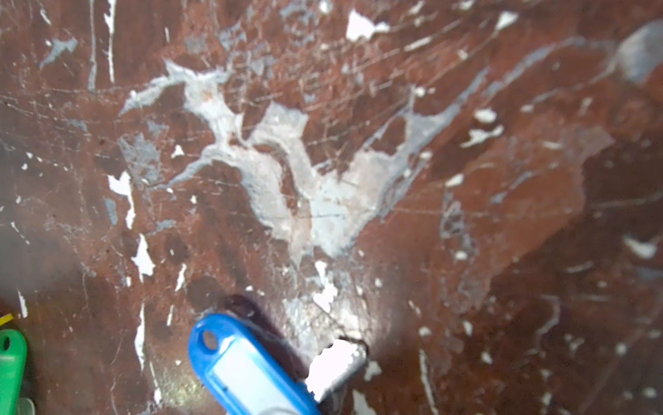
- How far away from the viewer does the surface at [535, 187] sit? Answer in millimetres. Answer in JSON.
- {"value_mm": 73}
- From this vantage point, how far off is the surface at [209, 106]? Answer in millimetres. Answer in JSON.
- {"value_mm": 100}
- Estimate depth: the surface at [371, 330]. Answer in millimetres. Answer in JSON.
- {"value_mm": 90}
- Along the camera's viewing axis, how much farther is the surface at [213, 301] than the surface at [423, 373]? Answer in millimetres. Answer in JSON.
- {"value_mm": 22}
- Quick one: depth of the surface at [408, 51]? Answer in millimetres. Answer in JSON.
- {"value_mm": 79}
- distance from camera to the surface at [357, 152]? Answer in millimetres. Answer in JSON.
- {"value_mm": 86}
